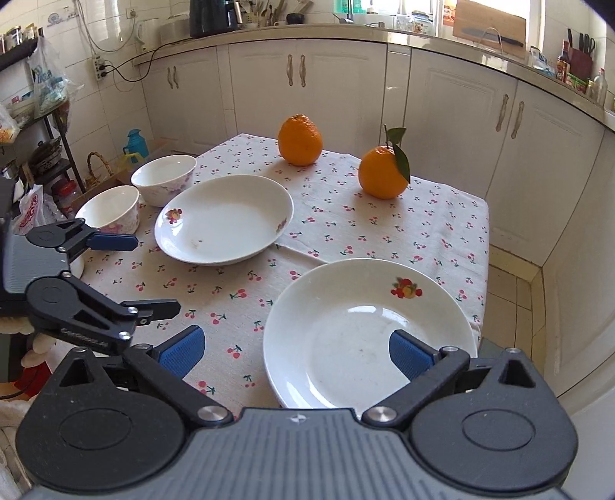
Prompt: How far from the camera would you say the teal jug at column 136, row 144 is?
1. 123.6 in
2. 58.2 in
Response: 2. 58.2 in

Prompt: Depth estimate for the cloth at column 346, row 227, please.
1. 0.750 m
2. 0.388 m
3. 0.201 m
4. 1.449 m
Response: 2. 0.388 m

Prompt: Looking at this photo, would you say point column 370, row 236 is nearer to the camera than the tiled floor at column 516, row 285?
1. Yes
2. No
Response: 1. Yes

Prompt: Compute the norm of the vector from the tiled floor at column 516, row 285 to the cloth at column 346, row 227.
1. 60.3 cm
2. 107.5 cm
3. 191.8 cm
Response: 2. 107.5 cm

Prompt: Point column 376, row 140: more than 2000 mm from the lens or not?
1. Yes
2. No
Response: 2. No

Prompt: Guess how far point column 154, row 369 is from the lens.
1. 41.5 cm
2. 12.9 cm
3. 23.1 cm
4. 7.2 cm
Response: 4. 7.2 cm

